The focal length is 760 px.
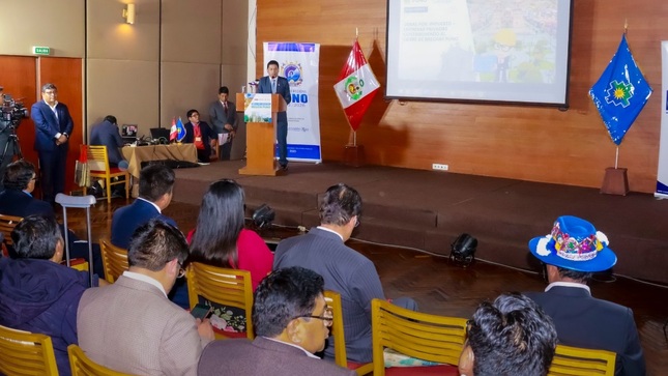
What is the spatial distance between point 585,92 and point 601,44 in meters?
0.58

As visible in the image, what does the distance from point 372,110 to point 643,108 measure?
3.68m

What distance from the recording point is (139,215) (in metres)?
4.18

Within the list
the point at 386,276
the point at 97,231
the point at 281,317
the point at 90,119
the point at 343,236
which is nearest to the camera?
the point at 281,317

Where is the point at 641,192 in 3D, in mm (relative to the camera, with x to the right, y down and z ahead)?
(3514, 47, 8727)

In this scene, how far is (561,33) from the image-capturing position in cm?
895

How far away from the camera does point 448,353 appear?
2797 millimetres

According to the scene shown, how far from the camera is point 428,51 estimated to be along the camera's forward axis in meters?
9.95

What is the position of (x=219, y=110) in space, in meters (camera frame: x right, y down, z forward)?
(-1.73, -1.17, 11.48)

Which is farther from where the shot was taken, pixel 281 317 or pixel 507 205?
pixel 507 205

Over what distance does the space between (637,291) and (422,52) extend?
4914mm

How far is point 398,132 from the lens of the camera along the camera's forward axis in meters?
10.6

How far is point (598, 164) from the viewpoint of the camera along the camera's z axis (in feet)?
29.5

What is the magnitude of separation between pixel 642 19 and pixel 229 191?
6560 mm

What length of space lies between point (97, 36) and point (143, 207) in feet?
21.7

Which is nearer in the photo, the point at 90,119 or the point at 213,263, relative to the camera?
the point at 213,263

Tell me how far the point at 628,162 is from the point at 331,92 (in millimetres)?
4356

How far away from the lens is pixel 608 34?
887cm

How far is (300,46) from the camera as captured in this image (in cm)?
1074

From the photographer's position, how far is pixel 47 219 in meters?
3.26

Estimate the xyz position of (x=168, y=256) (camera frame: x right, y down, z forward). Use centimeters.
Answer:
(-58, 24, 265)

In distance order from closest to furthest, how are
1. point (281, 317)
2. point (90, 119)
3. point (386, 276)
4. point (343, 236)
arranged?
1. point (281, 317)
2. point (343, 236)
3. point (386, 276)
4. point (90, 119)

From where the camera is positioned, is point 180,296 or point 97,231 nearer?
point 180,296
